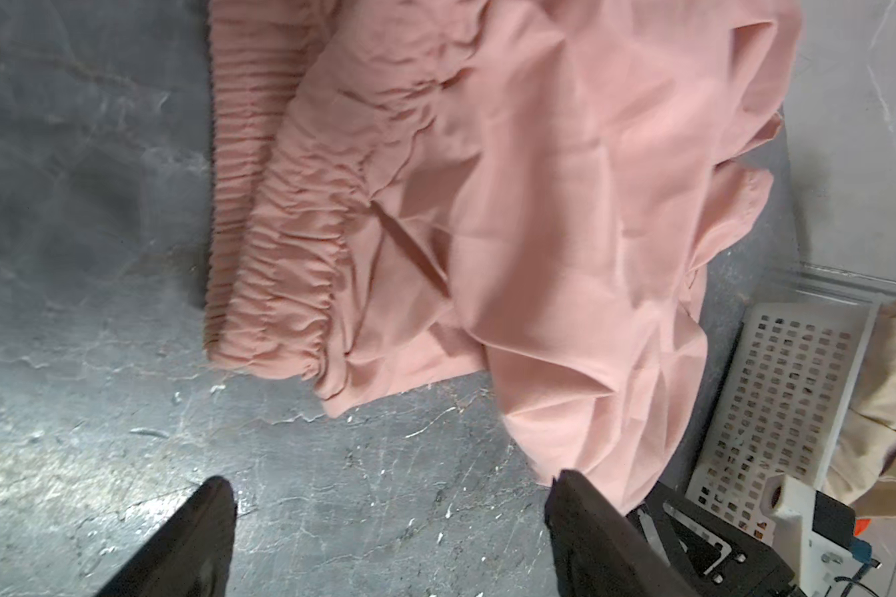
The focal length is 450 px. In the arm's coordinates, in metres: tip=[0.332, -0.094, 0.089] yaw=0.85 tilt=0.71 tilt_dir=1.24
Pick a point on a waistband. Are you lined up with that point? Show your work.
Waistband: pixel (267, 257)
Spot straight below the gripper: (247, 369)
Offset right in the picture ≈ 0.001 m
Offset up in the picture ≈ 0.041 m
Picture right, in the arm's axes = (cos(yaw), sin(yaw)) = (cos(0.85), sin(0.85)) = (0.660, 0.751)
Picture up, in the arm's axes = (-sin(yaw), cos(yaw)) = (-0.751, 0.660)
Move = offset right × picture right + offset up × picture up = 0.001 × (0.660, 0.751) + 0.041 × (-0.751, 0.660) = (-0.030, 0.028) m
Goal = tip + move = (0.332, -0.094) + (-0.030, 0.028) = (0.302, -0.066) m
Distance to move = √((-0.030)² + 0.028²) = 0.041 m
Lined up (within 0.02 m)? 0.041 ≥ 0.02, so no
